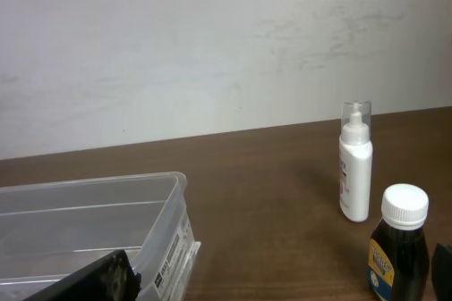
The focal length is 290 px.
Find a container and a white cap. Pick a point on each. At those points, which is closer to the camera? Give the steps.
Container: pixel (58, 223), depth ≈ 34.2 cm
White cap: pixel (406, 200), depth ≈ 20.2 cm
Compare the depths: 20.2 < 34.2
Answer: white cap
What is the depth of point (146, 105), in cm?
61.8
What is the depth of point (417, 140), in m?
0.501
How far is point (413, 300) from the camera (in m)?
0.232
